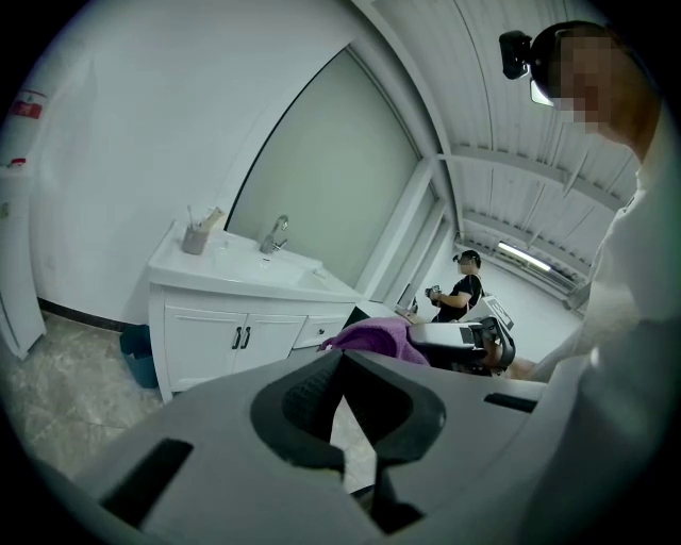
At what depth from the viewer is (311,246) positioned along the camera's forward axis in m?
1.325

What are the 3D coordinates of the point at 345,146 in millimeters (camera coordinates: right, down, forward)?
(38, -995, 1098)

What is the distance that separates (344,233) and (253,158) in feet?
3.219

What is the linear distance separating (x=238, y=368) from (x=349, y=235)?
4.475ft

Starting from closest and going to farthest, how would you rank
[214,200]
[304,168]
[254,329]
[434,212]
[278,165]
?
[254,329] → [214,200] → [278,165] → [304,168] → [434,212]

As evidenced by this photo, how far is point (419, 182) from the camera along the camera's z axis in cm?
172.1

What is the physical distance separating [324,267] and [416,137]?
1863mm

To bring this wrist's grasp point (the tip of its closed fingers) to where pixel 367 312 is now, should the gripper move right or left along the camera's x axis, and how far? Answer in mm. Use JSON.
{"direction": "right", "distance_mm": 193}

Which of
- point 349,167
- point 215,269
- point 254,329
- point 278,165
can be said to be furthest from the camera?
point 349,167

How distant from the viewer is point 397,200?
1.803 metres

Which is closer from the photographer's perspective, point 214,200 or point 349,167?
point 214,200

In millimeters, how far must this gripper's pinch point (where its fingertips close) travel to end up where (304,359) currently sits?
35

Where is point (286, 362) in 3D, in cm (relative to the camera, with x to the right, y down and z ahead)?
(-3.3, 5.6, 8.7)

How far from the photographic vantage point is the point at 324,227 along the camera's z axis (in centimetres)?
132.4

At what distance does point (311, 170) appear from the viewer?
3.399ft

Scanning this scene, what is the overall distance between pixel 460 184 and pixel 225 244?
3.148 m

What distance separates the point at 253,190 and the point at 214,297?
2.432ft

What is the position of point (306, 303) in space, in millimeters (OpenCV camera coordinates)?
(-155, 154, 724)

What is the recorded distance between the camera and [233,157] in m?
0.625

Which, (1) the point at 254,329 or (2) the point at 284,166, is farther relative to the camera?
(2) the point at 284,166

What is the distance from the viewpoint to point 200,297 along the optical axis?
1.329 ft

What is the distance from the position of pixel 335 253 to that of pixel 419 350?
142.0 centimetres

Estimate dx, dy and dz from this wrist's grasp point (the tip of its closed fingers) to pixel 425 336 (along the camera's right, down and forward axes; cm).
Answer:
(7.8, 1.4, 3.5)

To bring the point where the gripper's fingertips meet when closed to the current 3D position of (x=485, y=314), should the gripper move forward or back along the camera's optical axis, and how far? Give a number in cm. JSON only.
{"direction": "forward", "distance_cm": 5.5}

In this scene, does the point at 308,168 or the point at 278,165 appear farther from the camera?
the point at 308,168

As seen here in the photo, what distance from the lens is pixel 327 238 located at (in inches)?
55.11

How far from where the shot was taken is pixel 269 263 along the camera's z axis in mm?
899
